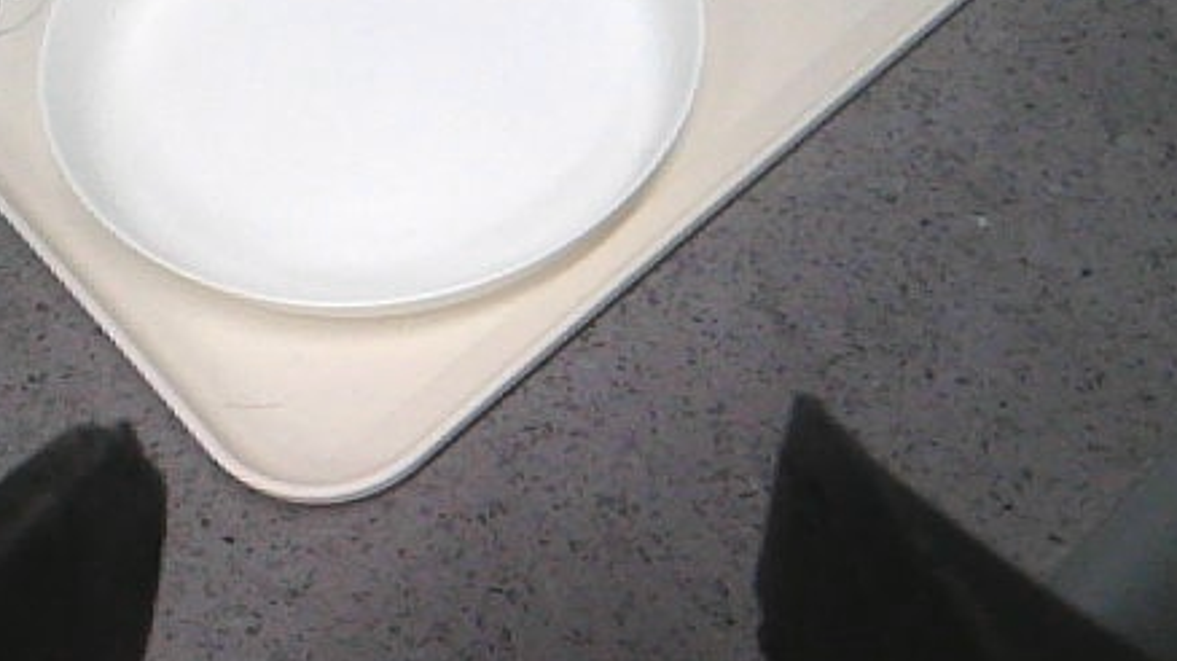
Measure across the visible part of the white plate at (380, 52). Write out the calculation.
True size ≈ 18.0 cm
Edges: (44, 59), (700, 59)
Size in pixels = 700 - 44 = 656 px
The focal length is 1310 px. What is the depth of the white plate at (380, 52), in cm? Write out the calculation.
Depth = focal length * true size / size in pixels = 1310 * 18.0 / 656 = 35.9 cm
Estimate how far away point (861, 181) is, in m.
0.350
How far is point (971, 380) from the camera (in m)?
0.316
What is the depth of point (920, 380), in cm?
31.6
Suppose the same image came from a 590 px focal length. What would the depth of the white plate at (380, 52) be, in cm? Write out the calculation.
Depth = focal length * true size / size in pixels = 590 * 18.0 / 656 = 16.2 cm
